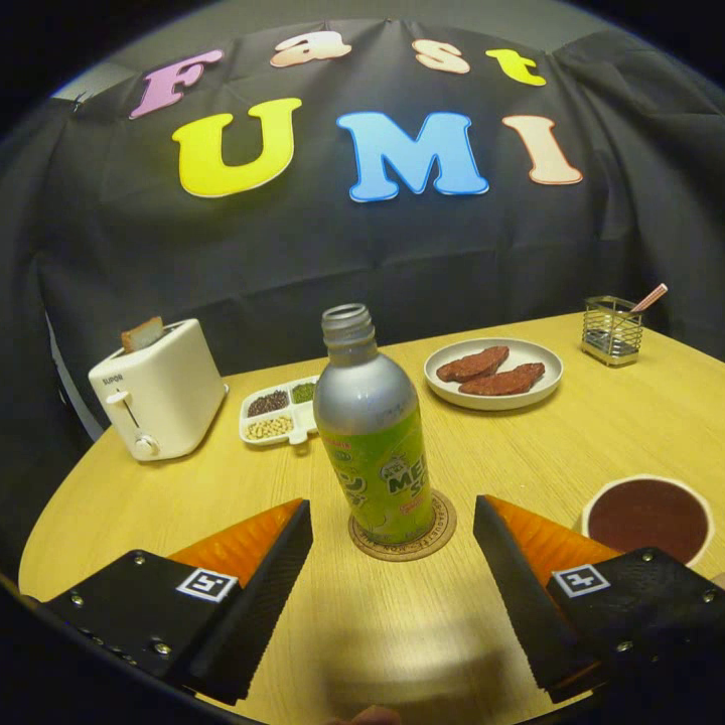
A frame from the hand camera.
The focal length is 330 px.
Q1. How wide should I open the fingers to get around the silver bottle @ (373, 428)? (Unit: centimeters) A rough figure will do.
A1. About 5 centimeters.

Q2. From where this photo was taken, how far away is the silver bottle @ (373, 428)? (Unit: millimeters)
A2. About 161 millimeters.

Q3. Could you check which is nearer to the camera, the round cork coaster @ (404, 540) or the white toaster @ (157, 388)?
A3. The round cork coaster.

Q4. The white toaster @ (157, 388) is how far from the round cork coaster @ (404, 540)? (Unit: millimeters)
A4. About 326 millimeters.

